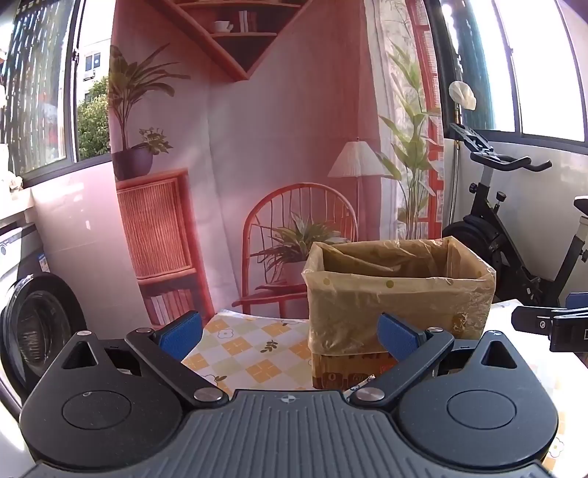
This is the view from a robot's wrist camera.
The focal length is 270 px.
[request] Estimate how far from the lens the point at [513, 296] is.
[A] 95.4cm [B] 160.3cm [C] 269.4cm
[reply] [A]
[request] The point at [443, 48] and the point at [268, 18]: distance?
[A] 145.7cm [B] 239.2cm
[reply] [A]
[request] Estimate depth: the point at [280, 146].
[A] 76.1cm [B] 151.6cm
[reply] [A]
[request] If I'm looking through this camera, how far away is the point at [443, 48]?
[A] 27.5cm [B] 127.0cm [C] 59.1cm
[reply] [B]
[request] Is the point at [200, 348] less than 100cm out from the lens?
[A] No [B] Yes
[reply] [B]
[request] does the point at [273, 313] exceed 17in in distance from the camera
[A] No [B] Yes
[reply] [B]
